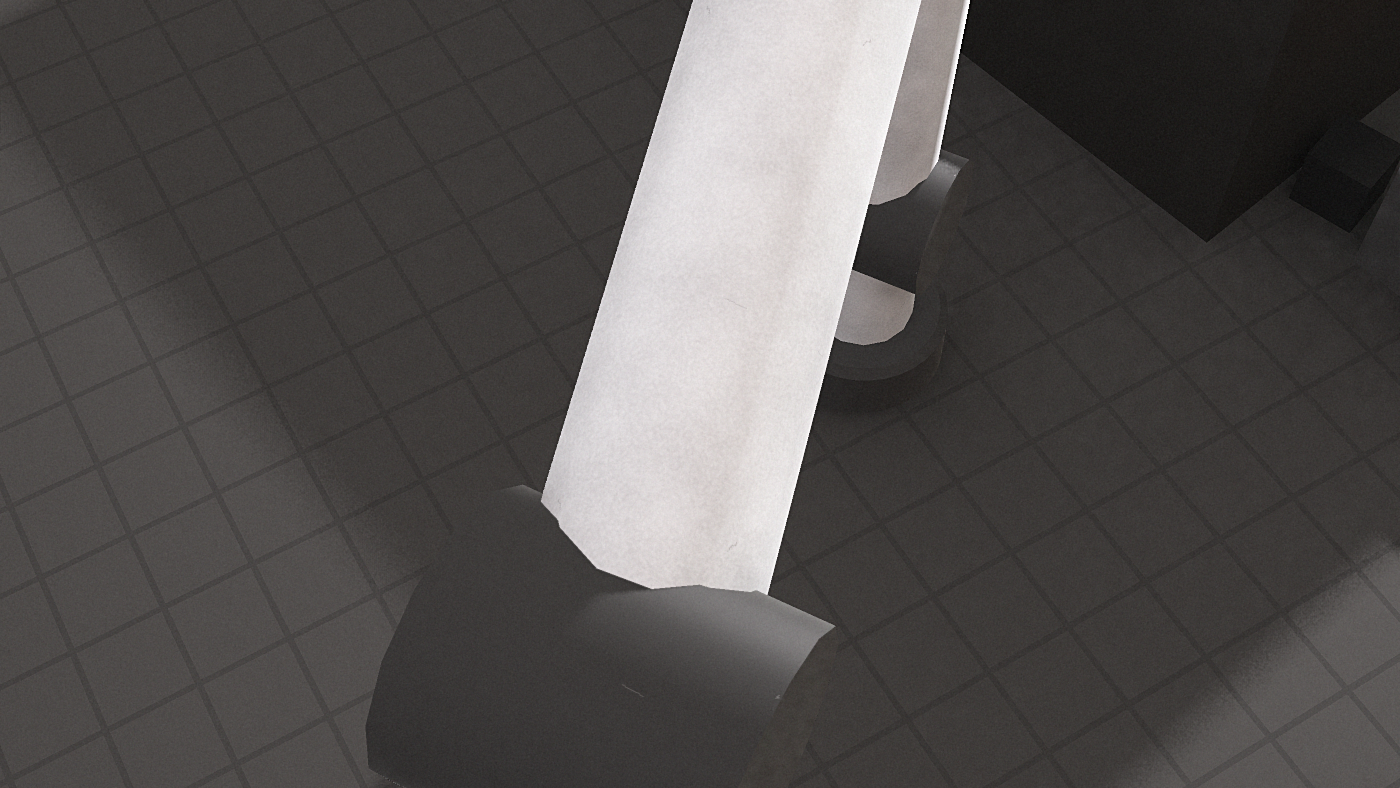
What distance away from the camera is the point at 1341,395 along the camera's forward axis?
813 millimetres

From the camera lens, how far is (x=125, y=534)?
782 mm

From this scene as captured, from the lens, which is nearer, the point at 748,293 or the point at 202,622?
the point at 748,293

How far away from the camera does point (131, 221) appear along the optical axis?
2.880 ft

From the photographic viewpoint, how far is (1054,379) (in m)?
0.820

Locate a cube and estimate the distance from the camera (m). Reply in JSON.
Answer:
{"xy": [1346, 172], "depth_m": 0.840}

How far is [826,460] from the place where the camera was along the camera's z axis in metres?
0.798

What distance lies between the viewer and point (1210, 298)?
844mm

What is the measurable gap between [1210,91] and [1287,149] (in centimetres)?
7.8

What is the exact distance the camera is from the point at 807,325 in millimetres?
333

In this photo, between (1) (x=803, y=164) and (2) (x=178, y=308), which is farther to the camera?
(2) (x=178, y=308)

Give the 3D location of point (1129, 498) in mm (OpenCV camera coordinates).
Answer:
(192, 47, 785)

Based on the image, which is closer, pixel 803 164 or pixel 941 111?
pixel 803 164

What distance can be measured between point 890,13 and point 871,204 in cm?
35.7

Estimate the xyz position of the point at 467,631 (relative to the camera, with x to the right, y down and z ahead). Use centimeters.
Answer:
(-4.0, 4.1, 30.2)

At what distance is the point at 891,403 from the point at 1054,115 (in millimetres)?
199

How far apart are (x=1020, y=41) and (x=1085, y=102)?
46mm

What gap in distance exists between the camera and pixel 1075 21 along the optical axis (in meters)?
0.843
